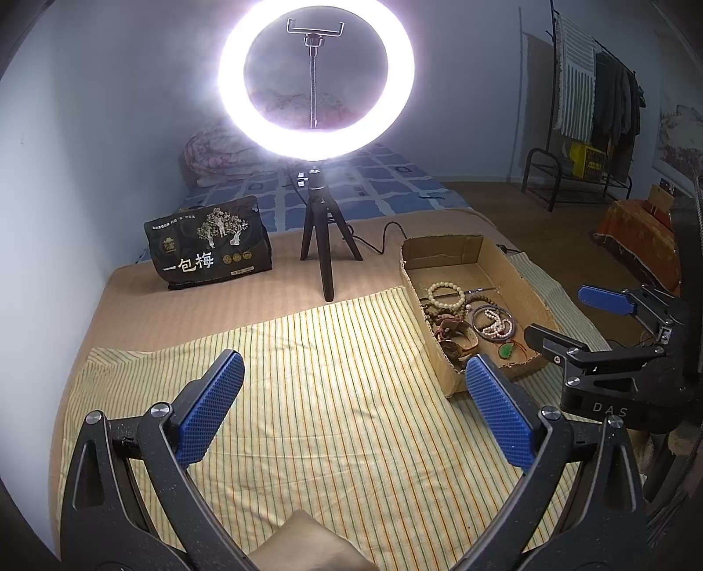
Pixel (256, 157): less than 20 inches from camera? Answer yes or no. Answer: no
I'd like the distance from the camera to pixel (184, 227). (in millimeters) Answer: about 416 millimeters
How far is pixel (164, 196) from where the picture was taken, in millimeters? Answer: about 807 millimeters
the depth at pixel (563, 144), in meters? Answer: about 1.556 meters
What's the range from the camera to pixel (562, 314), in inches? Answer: about 14.3 inches
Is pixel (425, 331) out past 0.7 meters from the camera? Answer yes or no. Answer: no
